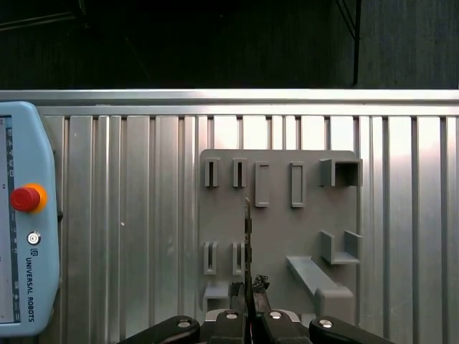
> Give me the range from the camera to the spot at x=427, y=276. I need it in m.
Roughly 0.378 meters.
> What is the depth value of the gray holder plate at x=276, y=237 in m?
0.375 meters.
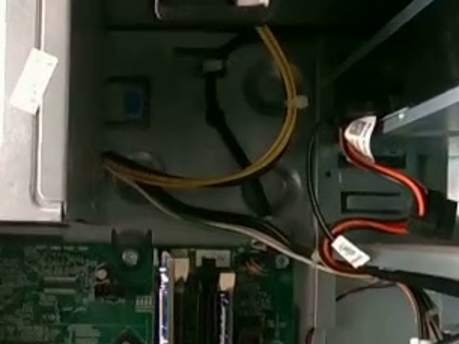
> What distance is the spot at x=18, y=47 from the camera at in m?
0.146 meters from the camera.
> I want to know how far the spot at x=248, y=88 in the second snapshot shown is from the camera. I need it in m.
That's 0.310 meters.
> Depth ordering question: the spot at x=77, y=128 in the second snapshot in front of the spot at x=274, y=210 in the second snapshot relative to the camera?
Yep.
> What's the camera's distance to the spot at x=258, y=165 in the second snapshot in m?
Somewhere near 0.261 meters.
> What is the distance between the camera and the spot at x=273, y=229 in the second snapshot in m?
0.288 meters from the camera.
